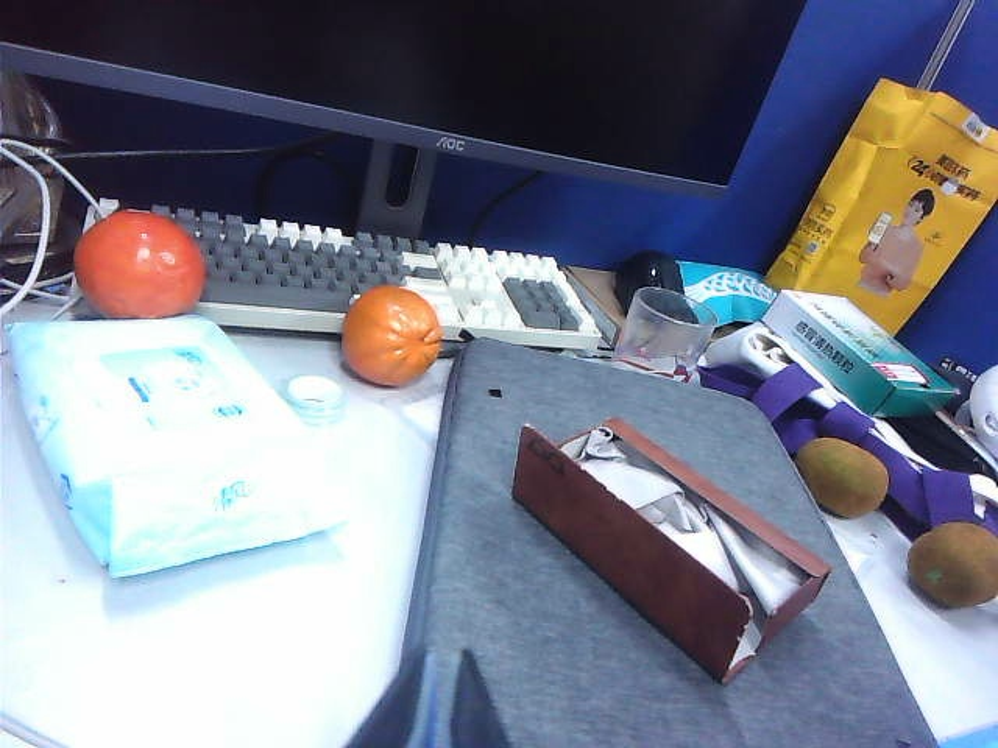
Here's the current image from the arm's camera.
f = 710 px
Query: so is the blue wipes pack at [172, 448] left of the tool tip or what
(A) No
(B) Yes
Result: B
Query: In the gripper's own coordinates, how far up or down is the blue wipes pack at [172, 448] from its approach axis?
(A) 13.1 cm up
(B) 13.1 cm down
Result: B
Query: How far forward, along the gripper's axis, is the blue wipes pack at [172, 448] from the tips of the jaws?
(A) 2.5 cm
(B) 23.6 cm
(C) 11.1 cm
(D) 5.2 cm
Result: B
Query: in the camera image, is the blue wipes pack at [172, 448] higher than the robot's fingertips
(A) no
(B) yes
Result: B
